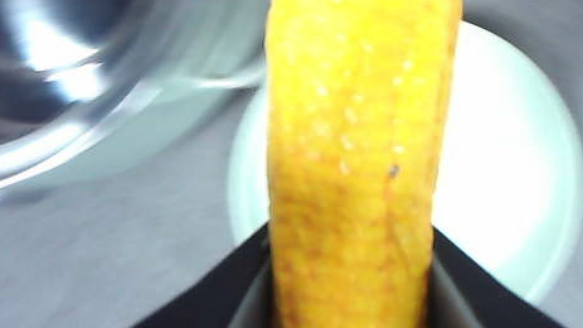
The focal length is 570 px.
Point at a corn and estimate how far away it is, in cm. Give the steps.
Location: (362, 163)
Edge pixels: (267, 175), (437, 175)
Size in the image = 437 - 267 = 170 px
Physical size ≈ 3.0 cm
Distance from the camera = focal length × physical size / size in the image = 570 × 3.0 / 170 = 10.1 cm
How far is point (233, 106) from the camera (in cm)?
35.9
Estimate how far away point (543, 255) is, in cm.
34.3
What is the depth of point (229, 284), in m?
0.097
